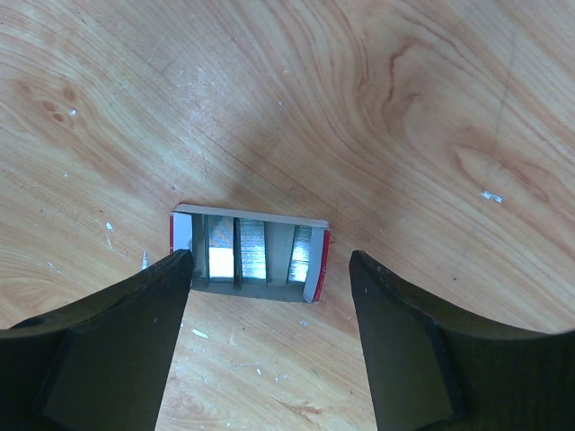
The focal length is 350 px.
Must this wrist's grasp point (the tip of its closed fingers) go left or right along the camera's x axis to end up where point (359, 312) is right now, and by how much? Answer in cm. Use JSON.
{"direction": "right", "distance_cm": 3.5}

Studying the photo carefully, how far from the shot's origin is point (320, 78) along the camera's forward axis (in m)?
0.134

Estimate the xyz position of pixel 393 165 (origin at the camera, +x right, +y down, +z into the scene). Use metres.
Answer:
(0.045, -0.020, 0.144)

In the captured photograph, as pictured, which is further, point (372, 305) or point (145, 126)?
point (145, 126)

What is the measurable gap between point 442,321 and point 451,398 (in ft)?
0.056

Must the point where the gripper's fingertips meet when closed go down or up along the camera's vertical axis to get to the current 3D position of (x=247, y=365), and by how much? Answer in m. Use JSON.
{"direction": "down", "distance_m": 0.062}

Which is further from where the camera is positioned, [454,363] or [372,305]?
[372,305]

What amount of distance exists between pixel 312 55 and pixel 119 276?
134 mm

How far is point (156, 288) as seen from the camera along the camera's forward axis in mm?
110

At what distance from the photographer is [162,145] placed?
146 mm

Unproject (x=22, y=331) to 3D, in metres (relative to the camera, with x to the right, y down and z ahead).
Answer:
(-0.049, 0.022, 0.065)

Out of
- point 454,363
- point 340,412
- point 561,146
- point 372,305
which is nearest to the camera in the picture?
point 454,363

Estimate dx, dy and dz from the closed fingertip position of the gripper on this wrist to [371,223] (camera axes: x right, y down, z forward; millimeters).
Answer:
(44, -15, 5)

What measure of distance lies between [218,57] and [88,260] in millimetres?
114

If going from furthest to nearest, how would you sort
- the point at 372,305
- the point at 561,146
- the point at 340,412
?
the point at 340,412, the point at 561,146, the point at 372,305

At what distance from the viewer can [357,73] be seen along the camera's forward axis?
0.132 metres

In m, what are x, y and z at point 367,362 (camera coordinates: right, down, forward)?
(0.029, 0.053, 0.123)

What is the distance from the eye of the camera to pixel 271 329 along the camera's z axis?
0.177 meters

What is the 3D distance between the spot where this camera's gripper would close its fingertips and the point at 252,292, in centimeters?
2.3

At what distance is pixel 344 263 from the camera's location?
0.530ft

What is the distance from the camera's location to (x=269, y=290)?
162 millimetres

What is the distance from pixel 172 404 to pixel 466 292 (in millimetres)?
171

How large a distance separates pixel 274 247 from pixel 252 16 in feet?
0.305

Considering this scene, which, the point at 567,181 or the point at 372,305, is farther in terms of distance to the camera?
the point at 567,181

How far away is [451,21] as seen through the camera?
12.4 cm

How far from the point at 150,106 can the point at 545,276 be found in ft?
0.620

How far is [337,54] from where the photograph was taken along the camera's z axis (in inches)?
5.13
